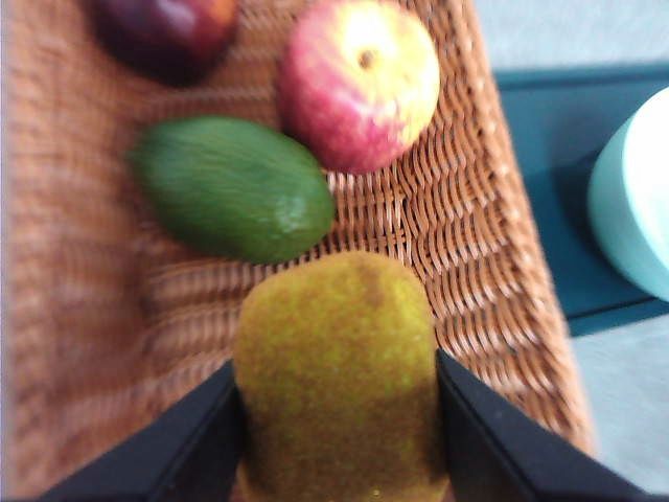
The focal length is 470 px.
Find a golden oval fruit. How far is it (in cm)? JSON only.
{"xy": [335, 377], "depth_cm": 9.3}
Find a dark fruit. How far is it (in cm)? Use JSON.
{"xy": [167, 32], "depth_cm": 19.2}
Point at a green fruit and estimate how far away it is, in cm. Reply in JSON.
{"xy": [233, 188], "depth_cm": 18.1}
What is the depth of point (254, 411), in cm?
9.7
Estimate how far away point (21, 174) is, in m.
0.17
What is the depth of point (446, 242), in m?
0.22
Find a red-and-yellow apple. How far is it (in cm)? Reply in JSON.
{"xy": [360, 83], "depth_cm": 18.3}
